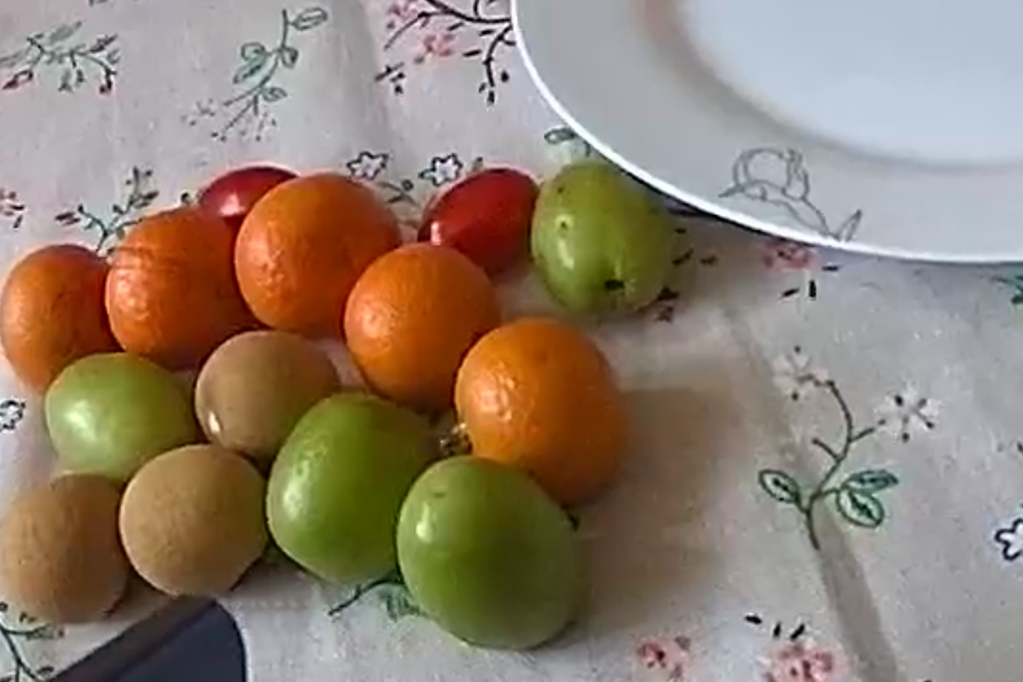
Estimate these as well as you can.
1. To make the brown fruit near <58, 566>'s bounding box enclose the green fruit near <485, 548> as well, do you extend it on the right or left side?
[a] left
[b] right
[b]
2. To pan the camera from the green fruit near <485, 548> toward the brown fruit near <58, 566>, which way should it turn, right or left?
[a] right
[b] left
[b]
